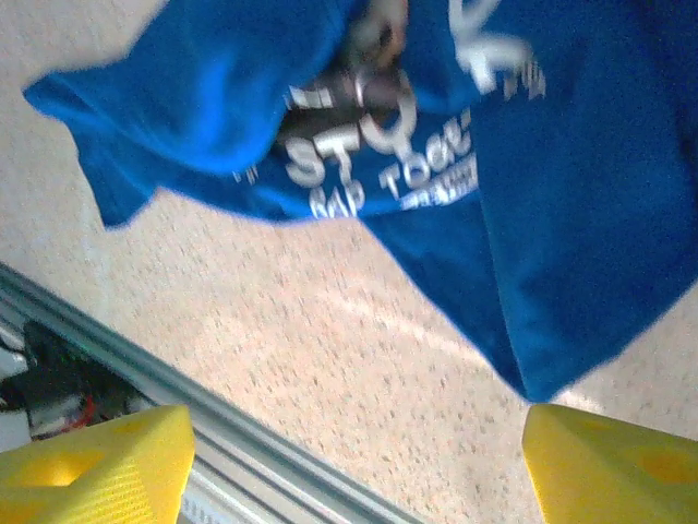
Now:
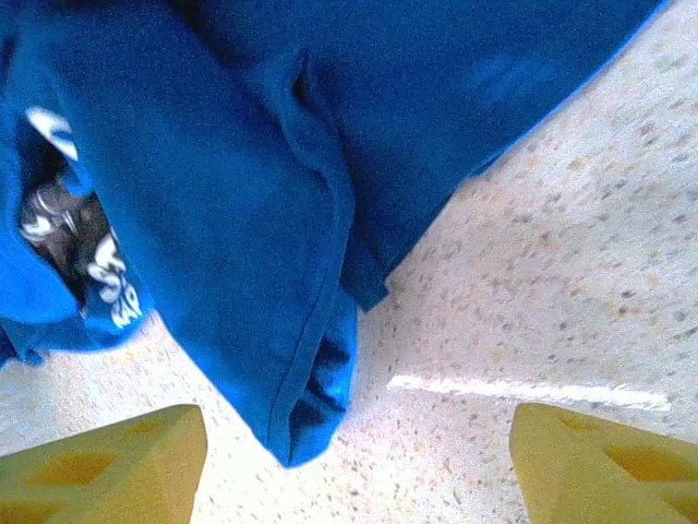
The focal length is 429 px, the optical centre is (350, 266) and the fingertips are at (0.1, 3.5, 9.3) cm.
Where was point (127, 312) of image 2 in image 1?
[337, 207]
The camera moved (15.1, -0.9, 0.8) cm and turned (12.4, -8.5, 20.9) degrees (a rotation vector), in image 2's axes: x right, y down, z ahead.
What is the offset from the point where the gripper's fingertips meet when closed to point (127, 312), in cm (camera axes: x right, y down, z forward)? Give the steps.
Match in image 1: (337, 207)
Lens distortion: small
Corrected for the turn = (337, 207) rotated by (-12.4, 8.5, -20.9) degrees = (396, 295)
Parallax in x = 396 − 127 = 269 px
Pixels from centre = 396 − 350 = 46 px
Depth = (focal length × move right − pixels from centre × move ahead) ÷ parallax = (429 × 15.1 − 46 × 0.8) ÷ 269 = (6477.9 − 36.8) ÷ 269 = 6441.1 ÷ 269 = 23.9 cm
Right of the camera ≈ -12.6 cm
Down from the camera ≈ 2.6 cm
From the fingertips = (right, down, depth) − fingertips = (-12.6, 2.6, 23.9) − (0.1, 3.5, 9.3) = (-12.7, -0.9, 14.6) cm
If I closed now, would that point be between the fingertips? no
